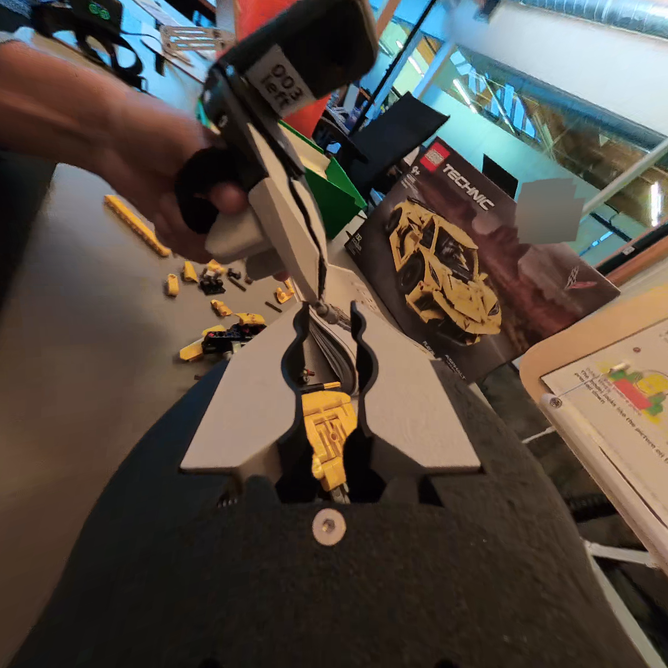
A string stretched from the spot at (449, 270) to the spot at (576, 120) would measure 4827 mm.
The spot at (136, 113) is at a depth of 165 mm.
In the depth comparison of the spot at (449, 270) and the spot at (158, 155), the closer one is the spot at (158, 155).
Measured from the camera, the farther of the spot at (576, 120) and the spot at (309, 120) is the spot at (576, 120).
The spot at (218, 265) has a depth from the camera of 331 mm.
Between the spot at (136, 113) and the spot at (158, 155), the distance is 22 mm.
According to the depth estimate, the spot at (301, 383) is 263 mm from the camera.
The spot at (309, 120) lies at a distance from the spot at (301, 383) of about 1005 mm.
